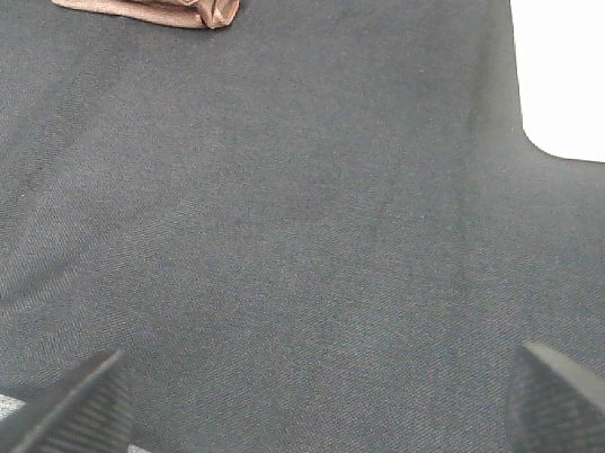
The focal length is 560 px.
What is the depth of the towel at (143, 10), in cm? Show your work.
True size ≈ 15.0 cm
Edges: (76, 10), (238, 10)
Size in pixels = 238 - 76 = 162 px
Depth = focal length × true size / size in pixels = 560 × 15.0 / 162 = 51.9 cm
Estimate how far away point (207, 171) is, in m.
0.43
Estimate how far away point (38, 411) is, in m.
0.09
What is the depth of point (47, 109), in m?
0.46
